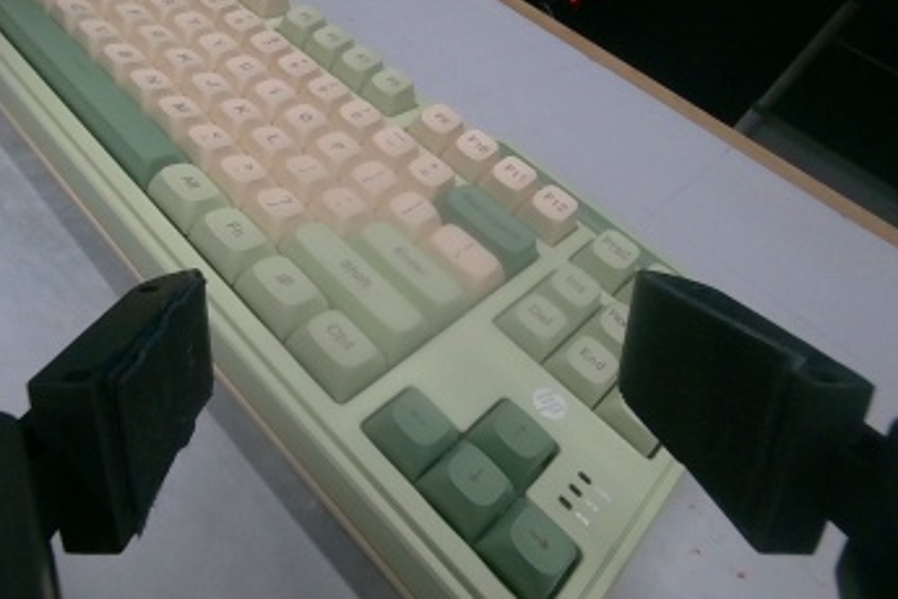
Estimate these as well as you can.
Q: Where is the Ctrl key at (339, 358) relative to the green space bar in the image, left or right?
a. right b. left
A: a.
Q: Would the Ctrl key be narrow enough for fingers opened to 3.4 centimeters?
a. No b. Yes
A: b.
Q: Getting the keyboard at (415, 266) to the green space bar means moving it which way on screen, right or left?
a. left b. right
A: a.
